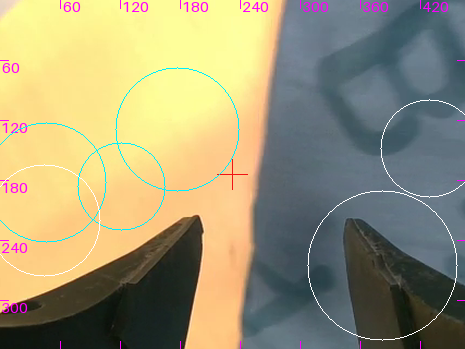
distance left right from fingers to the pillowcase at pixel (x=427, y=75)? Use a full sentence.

Relative to the jaws, the side-to-side position of the pillowcase at pixel (x=427, y=75) is 5.9 cm right.

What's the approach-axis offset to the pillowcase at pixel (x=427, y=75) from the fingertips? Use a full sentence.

The gripper's remaining advance to be level with the pillowcase at pixel (x=427, y=75) is 5.2 cm.

